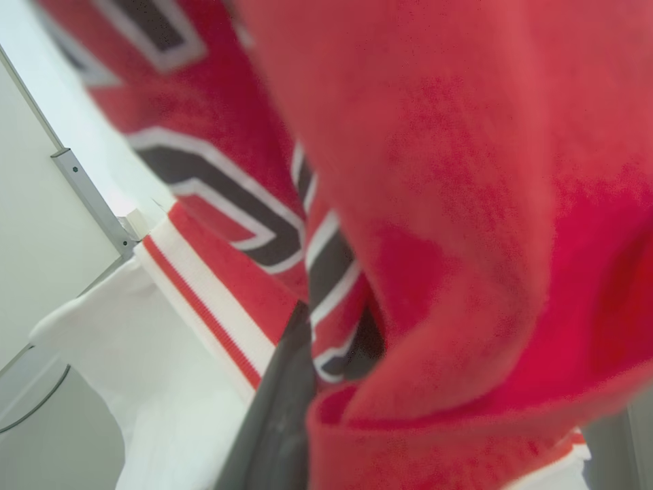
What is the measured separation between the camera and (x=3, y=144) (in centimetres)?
70.0

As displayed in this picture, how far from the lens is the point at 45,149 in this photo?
30.35 inches

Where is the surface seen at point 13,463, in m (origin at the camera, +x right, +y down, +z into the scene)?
(-0.611, 0.423, 0.610)

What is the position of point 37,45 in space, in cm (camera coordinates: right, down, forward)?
(-61.1, -42.1, 73.2)

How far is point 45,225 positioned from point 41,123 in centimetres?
22.4

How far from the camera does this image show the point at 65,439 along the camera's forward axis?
0.635 metres

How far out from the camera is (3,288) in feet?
2.312

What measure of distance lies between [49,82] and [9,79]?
7.9cm

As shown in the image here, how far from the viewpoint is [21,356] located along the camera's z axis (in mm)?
748

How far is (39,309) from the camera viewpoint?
766mm

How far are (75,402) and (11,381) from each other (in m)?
0.180

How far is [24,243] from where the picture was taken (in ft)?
2.421

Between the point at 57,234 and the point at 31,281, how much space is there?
0.119 metres

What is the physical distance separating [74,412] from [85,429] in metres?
0.062

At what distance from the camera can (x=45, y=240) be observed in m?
0.774

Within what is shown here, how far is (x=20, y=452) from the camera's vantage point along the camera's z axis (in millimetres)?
626

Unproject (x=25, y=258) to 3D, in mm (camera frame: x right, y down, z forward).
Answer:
(-660, 29, 741)
